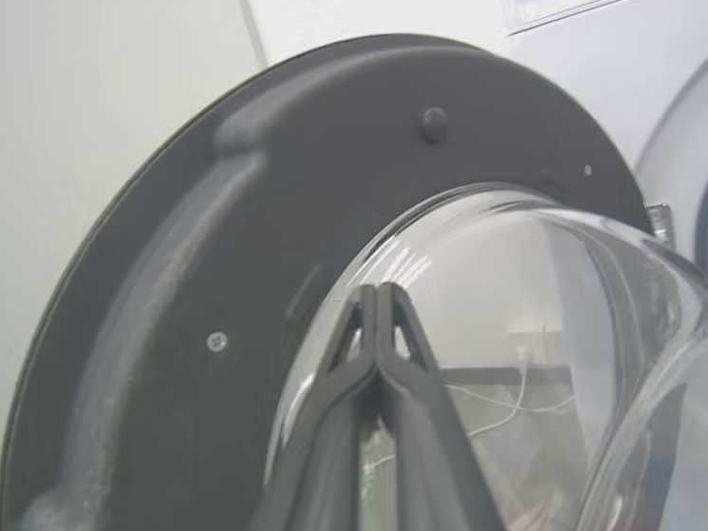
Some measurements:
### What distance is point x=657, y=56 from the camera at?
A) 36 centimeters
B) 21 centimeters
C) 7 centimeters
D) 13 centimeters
A

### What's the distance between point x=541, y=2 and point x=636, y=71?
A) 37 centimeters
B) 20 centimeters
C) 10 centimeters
C

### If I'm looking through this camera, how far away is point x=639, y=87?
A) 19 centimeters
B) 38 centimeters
B

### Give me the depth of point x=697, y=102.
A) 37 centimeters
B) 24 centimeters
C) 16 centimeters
A

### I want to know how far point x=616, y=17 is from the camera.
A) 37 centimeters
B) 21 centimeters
A

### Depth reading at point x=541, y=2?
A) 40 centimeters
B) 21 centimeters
A

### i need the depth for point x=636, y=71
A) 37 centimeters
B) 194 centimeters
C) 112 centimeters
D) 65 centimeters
A

